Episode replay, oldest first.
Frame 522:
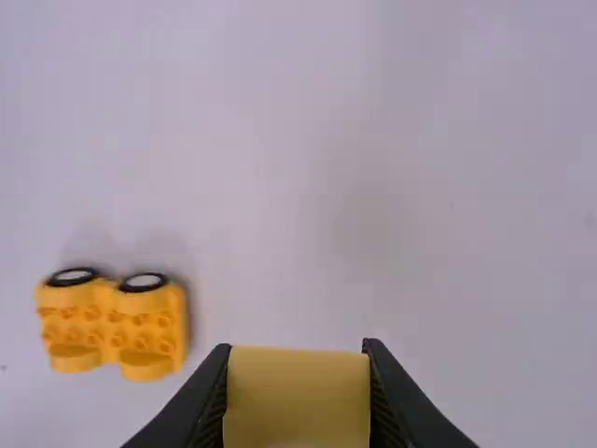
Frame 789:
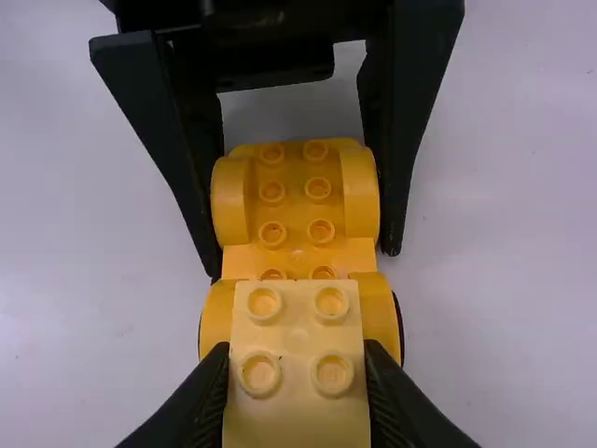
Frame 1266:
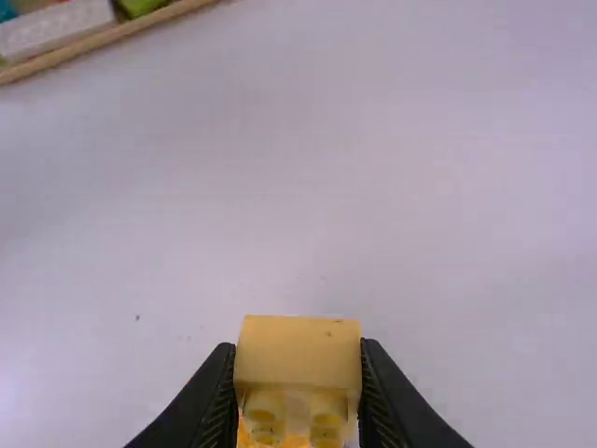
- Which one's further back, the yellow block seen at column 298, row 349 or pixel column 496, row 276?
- Pixel column 496, row 276
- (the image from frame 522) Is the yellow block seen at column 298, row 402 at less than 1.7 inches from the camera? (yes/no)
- No
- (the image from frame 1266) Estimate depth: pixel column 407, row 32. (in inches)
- About 11.4 inches
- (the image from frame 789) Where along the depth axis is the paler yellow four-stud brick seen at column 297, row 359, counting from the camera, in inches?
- About 3.4 inches
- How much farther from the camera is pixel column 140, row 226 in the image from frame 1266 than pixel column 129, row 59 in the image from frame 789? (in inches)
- 7.0 inches
